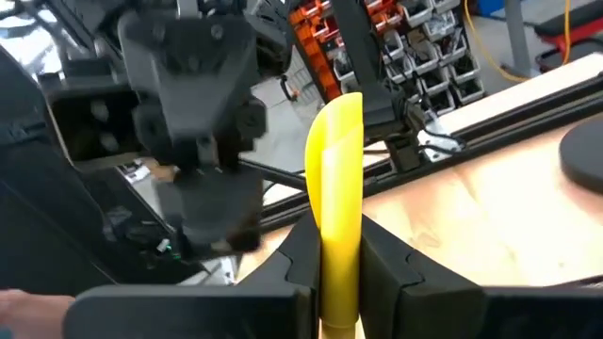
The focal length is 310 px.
Pixel x=401, y=57 and pixel x=138, y=78: which one is nearer to the camera?

pixel x=138, y=78

Pixel x=419, y=257 and pixel x=239, y=178: which one is nearer to the camera?

pixel x=419, y=257

Pixel x=578, y=173 and pixel x=209, y=56: which one is nearer to the camera?

pixel x=209, y=56

How far is pixel x=83, y=246 from where the picture was taken in millimeters? Roughly is fine. Digits only.

1871

